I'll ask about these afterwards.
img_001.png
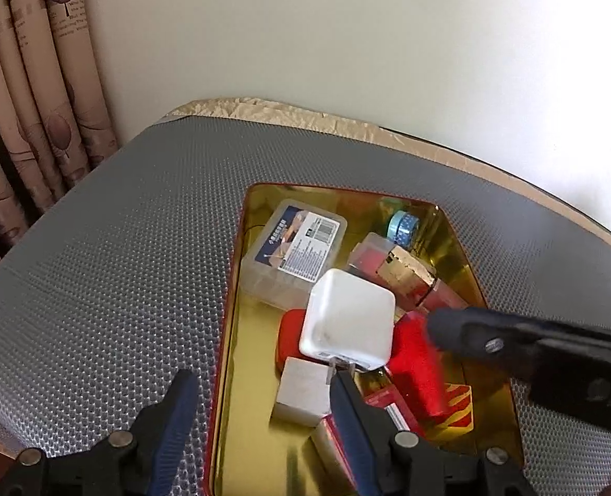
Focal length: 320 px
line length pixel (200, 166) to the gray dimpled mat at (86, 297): 21.0cm
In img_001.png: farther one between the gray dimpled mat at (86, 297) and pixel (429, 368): the gray dimpled mat at (86, 297)
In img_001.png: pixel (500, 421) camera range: 14.9cm
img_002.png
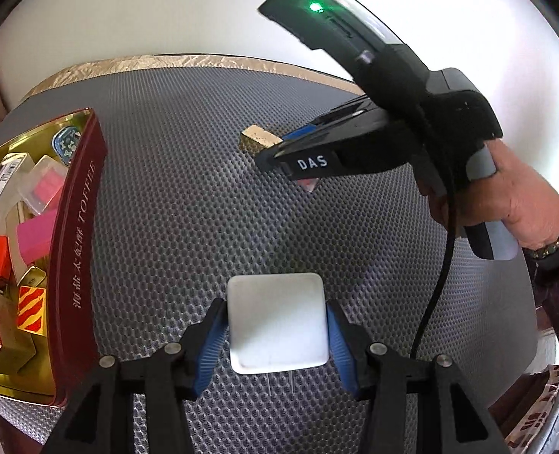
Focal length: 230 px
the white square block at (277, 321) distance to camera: 9.8cm
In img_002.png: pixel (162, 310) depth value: 11.6cm
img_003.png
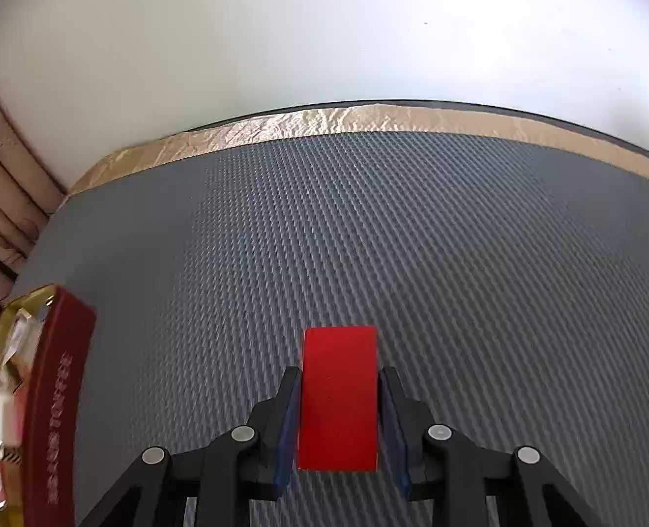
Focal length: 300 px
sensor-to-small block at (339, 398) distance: 10.2cm
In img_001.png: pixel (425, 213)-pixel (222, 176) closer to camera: pixel (425, 213)
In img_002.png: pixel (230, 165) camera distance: 18.0cm
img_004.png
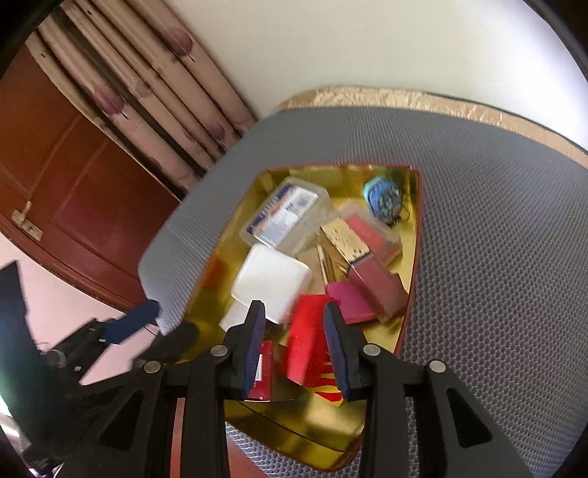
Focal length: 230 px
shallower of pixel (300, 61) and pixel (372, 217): pixel (372, 217)
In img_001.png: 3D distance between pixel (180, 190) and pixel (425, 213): 24.8cm
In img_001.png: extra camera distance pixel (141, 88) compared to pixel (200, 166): 19.4cm
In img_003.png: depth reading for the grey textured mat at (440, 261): 15.9cm
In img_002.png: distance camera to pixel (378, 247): 17.3cm
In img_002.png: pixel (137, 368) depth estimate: 5.8cm
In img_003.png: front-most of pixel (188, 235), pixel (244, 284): pixel (244, 284)
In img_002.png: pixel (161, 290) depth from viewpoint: 12.3cm
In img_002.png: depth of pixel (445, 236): 20.6cm
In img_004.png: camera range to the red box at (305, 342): 13.4cm
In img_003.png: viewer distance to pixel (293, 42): 26.8cm
